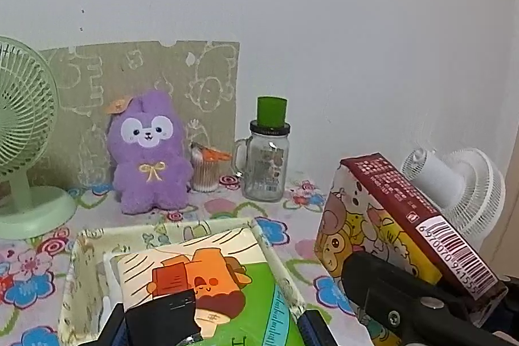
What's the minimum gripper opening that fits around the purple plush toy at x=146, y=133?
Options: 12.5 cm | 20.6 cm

12.5 cm

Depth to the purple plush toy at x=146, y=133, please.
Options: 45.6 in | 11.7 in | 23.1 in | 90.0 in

23.1 in

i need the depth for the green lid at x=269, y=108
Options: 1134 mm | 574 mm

574 mm

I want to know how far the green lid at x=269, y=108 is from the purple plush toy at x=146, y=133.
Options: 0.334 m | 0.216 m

0.216 m

